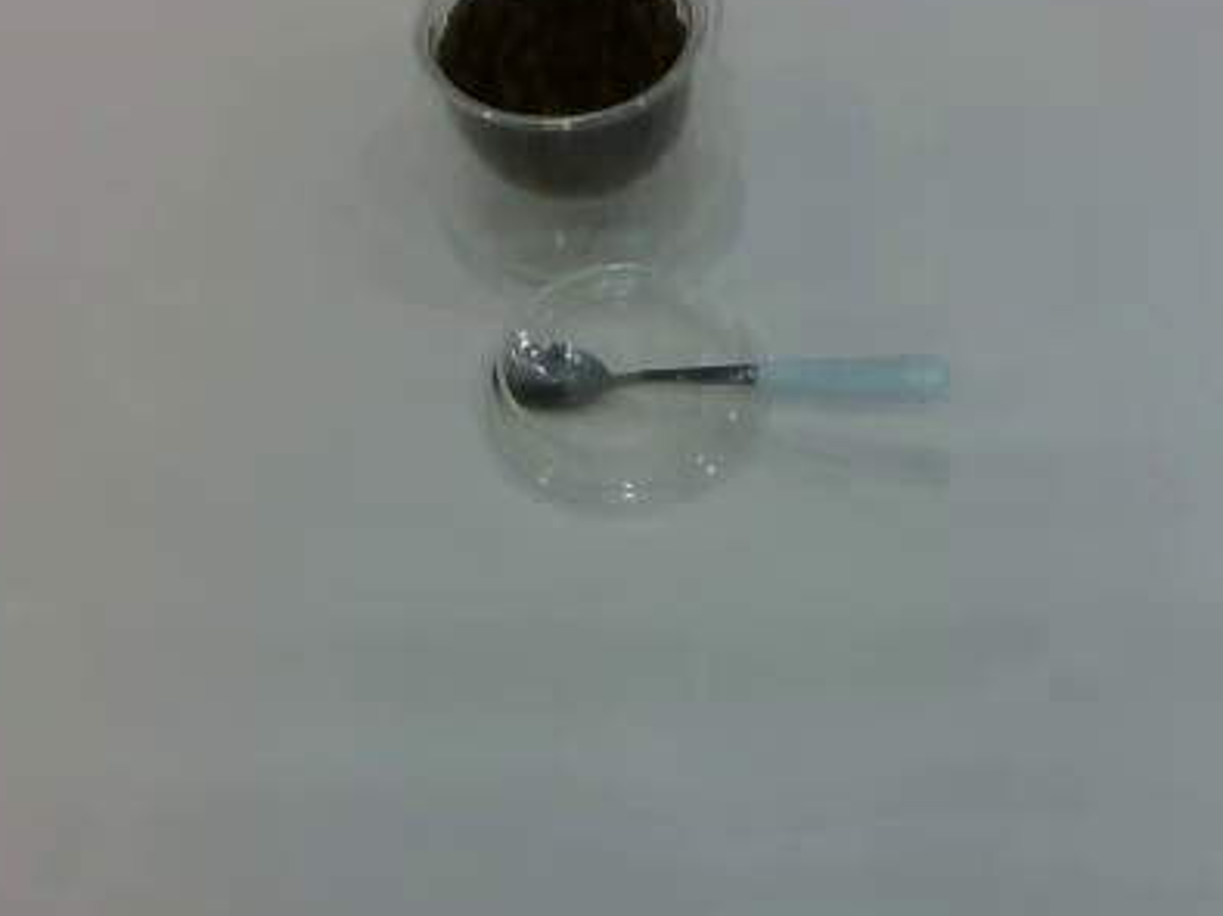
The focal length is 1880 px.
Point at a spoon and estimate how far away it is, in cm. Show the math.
Location: (547, 374)
Endpoints: (503, 368), (943, 397)
Size in the image = √((943 - 503)² + (397 - 368)²) = 441 px
Physical size ≈ 13.8 cm
Distance = focal length × physical size / size in the image = 1880 × 13.8 / 441 = 58.8 cm
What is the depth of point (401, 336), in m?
0.61
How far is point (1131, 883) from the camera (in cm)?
50.1
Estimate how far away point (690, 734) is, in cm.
53.0
